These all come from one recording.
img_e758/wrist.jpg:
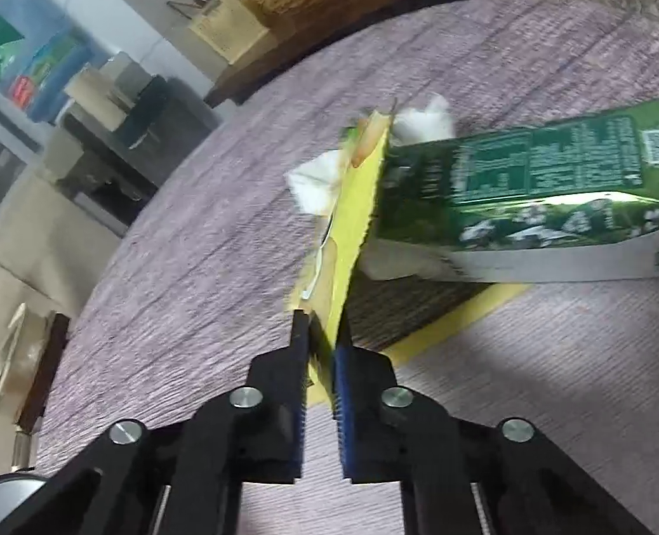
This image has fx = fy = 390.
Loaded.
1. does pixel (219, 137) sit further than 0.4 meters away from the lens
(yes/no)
yes
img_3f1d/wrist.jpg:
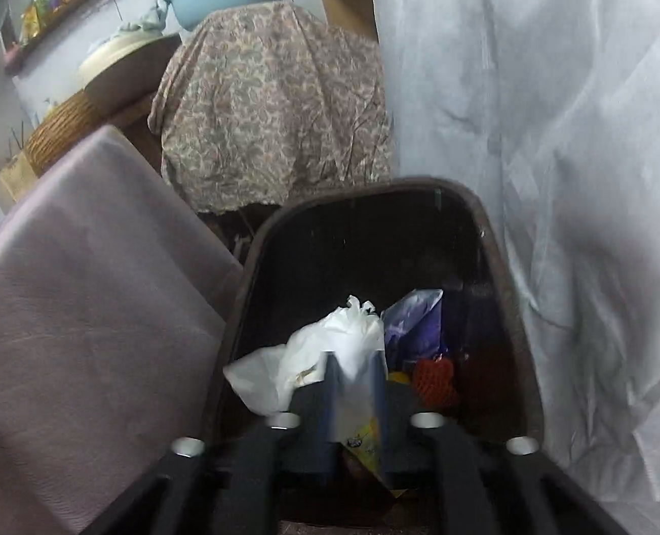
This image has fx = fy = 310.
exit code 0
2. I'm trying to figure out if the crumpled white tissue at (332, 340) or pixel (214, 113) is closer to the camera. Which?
the crumpled white tissue at (332, 340)
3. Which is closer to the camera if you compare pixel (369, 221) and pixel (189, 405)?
pixel (189, 405)
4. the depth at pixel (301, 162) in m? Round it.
0.73 meters
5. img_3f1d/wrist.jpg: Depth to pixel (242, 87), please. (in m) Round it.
0.59 meters
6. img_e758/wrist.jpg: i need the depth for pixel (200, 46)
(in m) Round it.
0.82 meters
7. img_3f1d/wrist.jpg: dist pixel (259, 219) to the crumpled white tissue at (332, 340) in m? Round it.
0.84 meters
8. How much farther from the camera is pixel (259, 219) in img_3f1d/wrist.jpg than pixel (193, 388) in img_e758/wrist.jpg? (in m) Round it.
0.67 meters
